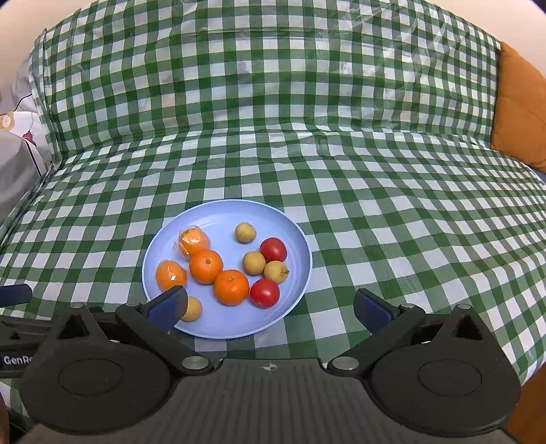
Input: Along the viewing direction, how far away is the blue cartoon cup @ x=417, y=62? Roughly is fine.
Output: I can't find the blue cartoon cup in this picture.
